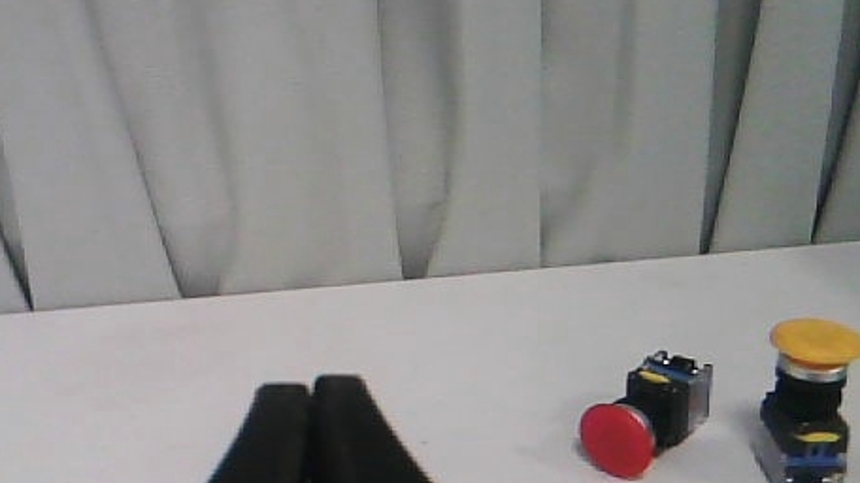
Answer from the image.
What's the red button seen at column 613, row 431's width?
Just about 3.7 cm.
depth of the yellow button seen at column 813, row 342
Somewhere near 44.2 cm.
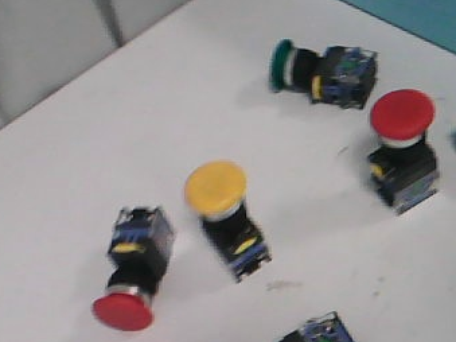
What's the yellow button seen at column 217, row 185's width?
Just about 3.8 cm.
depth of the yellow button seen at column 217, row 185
Somewhere near 39.1 cm.
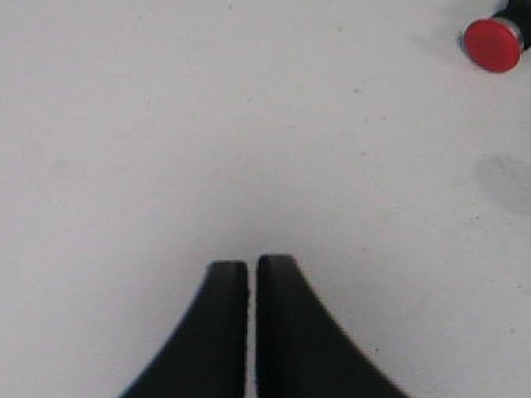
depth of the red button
Somewhere near 43.0 cm.
